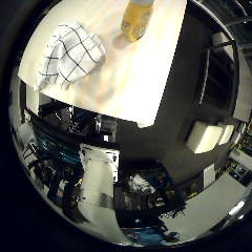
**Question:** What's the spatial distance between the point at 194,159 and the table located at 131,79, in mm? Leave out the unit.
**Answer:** 2158

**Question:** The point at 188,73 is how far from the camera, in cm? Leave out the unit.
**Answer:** 68.7

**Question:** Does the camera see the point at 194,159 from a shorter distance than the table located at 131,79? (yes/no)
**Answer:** No.

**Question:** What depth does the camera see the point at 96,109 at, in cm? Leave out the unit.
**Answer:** 27.2

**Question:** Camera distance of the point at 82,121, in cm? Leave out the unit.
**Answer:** 33.7

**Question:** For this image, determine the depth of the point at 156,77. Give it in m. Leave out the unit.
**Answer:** 0.217

